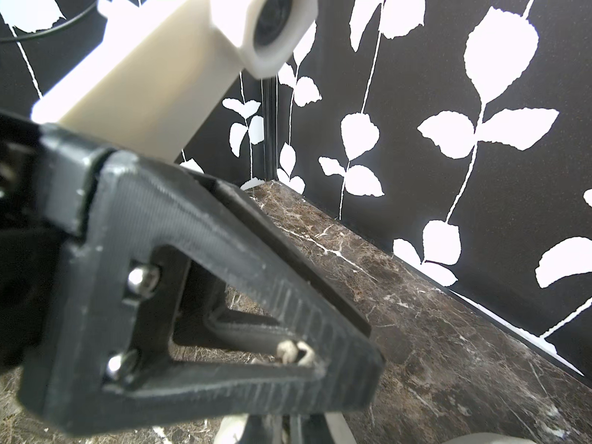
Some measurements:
1. Which lies at a shorter distance from the camera: the point at (394,375) or the point at (515,258)?
Pretty sure it's the point at (394,375).
2. distance camera the point at (380,252)
Give it in inches.
Around 22.3in.
3. i need the depth for the point at (295,399)
Give it in inches.
2.5in.
4. Measure the point at (271,115) to the point at (366,253), straight line. Give it in inches.
Just about 18.3in.
5. depth of the point at (384,342)
Give it in inches.
Around 15.9in.
6. how far is it the point at (394,375) to the point at (384,342)
Give it in inches.
Somewhere around 1.9in.
7. Would you say the point at (366,253) is behind the point at (271,115), depth-wise, from the camera's view? True or false?
False
